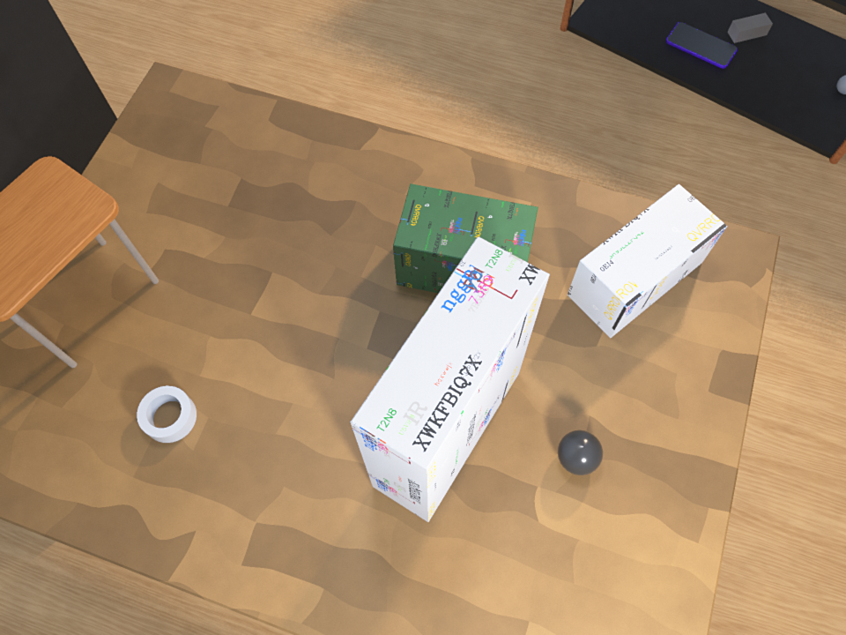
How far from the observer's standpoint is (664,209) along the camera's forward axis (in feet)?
2.308

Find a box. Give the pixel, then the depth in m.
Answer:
[452,231], 0.687 m

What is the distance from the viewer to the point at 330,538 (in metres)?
0.653

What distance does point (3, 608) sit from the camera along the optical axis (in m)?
1.214

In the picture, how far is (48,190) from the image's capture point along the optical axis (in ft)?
2.120

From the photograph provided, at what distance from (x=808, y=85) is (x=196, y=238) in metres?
1.434

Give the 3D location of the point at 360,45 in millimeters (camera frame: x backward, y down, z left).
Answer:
(-1706, -623, 142)

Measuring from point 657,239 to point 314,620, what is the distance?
1.491 feet

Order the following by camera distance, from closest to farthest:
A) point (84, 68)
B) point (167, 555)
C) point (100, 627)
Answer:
1. point (167, 555)
2. point (84, 68)
3. point (100, 627)

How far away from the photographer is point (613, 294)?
0.669 meters

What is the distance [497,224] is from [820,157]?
3.900 feet

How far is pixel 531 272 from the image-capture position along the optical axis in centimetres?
52.8

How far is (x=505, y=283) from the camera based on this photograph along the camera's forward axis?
0.524m

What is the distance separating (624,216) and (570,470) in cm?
28.7

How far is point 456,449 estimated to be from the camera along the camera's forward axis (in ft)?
1.836

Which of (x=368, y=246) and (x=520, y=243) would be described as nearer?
(x=520, y=243)

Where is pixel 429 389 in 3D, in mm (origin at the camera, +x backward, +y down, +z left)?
(-492, 47, -4)

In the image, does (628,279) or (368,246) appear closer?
(628,279)
